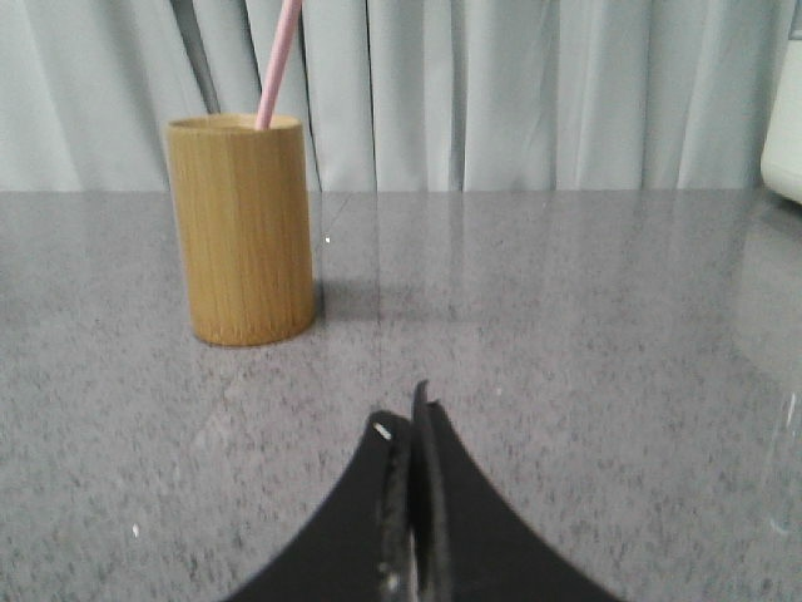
Question: Is the pale pink chopstick @ (273, 84) inside 40 cm of the manipulator's finger tips?
Answer: Yes.

Question: How far off is the bamboo cylinder @ (238, 176) from the fingertips in each gripper direction? Use cm.
Answer: Left: 9.3 cm, up: 0.7 cm and forward: 24.6 cm.

